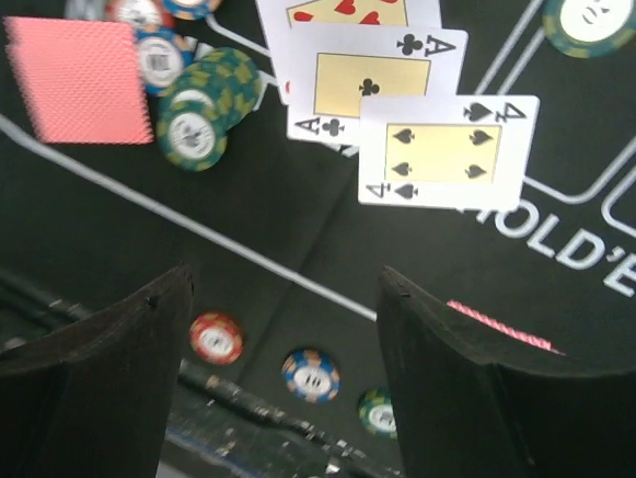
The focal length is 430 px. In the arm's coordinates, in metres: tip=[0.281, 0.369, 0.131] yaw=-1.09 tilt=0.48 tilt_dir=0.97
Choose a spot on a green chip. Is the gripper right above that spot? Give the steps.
Green chip: pixel (590, 9)
Going straight down, the gripper lands at: (331, 167)
Offset right in the picture ≈ 0.113 m
Offset up in the picture ≈ 0.085 m
Picture right, in the arm's axes = (cos(yaw), sin(yaw)) = (cos(-1.09), sin(-1.09)) = (0.462, -0.887)
Picture up, in the arm's axes = (-sin(yaw), cos(yaw)) = (0.887, 0.462)
Move = offset right × picture right + offset up × picture up = 0.113 × (0.462, -0.887) + 0.085 × (0.887, 0.462) = (0.128, -0.061) m
Target = tip + move = (0.281, 0.369) + (0.128, -0.061) = (0.409, 0.308) m
Distance to move = √(0.128² + (-0.061)²) = 0.142 m
Lined up (within 0.02 m)? 0.142 ≥ 0.02, so no
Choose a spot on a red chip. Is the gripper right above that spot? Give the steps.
Red chip: pixel (216, 336)
Going straight down, the gripper lands at: (331, 167)
Offset right in the picture ≈ -0.081 m
Offset up in the picture ≈ -0.137 m
Picture right, in the arm's axes = (cos(yaw), sin(yaw)) = (cos(-1.09), sin(-1.09)) = (0.462, -0.887)
Picture up, in the arm's axes = (-sin(yaw), cos(yaw)) = (0.887, 0.462)
Move = offset right × picture right + offset up × picture up = -0.081 × (0.462, -0.887) + (-0.137) × (0.887, 0.462) = (-0.159, 0.009) m
Target = tip + move = (0.281, 0.369) + (-0.159, 0.009) = (0.122, 0.378) m
Distance to move = √((-0.159)² + 0.009²) = 0.159 m
Lined up (within 0.02 m)? 0.159 ≥ 0.02, so no
